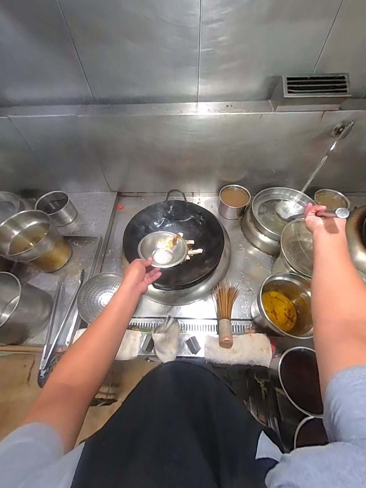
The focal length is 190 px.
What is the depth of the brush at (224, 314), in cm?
81.6
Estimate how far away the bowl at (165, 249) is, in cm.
70.8
